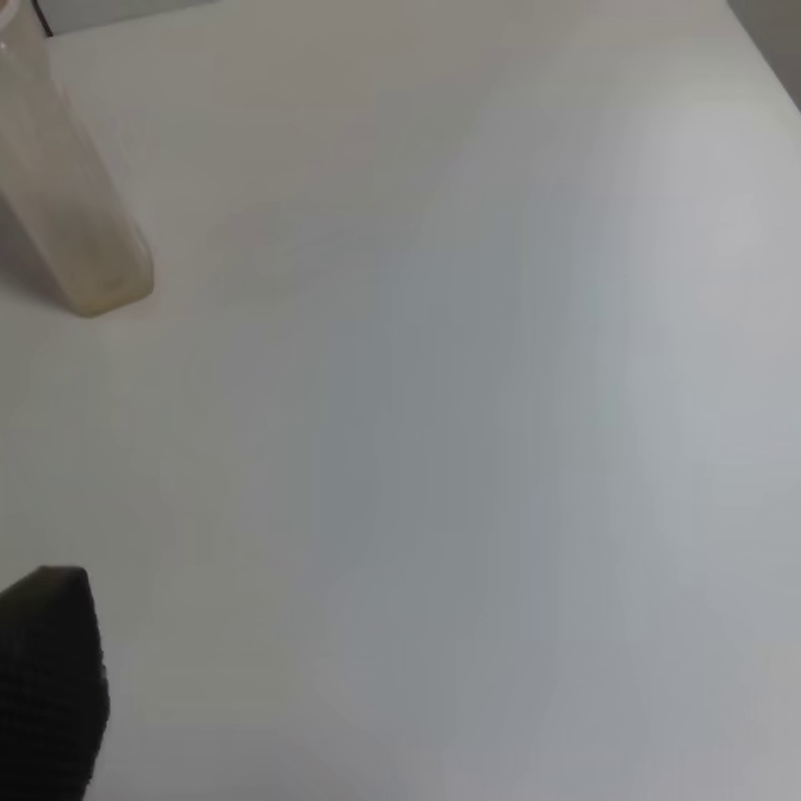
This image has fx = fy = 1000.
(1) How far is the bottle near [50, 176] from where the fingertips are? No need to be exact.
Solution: 38 cm
